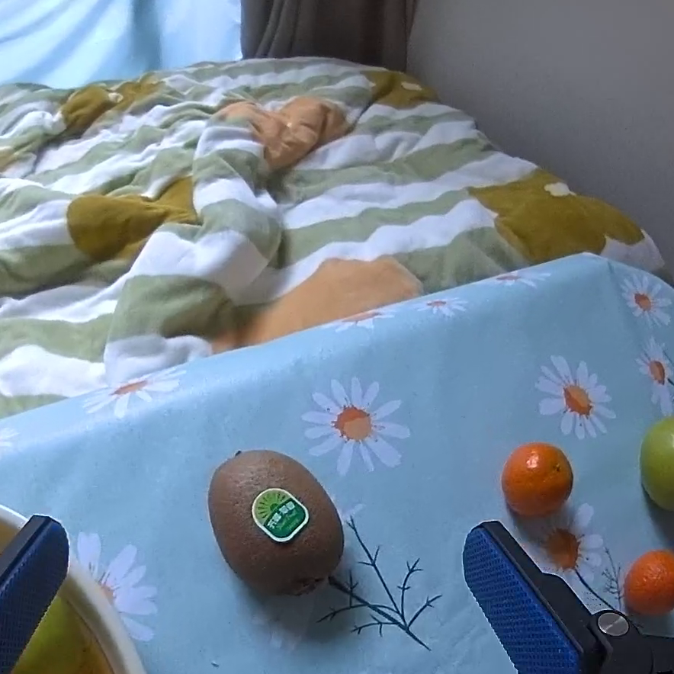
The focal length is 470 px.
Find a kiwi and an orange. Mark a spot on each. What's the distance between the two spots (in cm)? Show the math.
Kiwi: pixel (277, 527), depth ≈ 16.8 cm
Orange: pixel (536, 479), depth ≈ 18.6 cm
Offset across the image ≈ 11.9 cm
Depth offset = 18.6 - 16.8 = 1.8 cm
Straight-line distance = √(offset across the image² + depth offset²) = √(11.9² + 1.8²) = 12.0 cm
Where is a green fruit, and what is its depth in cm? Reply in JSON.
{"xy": [49, 662], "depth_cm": 13.3}
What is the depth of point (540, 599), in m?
0.073
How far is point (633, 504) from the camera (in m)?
0.204
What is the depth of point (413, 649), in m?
0.173
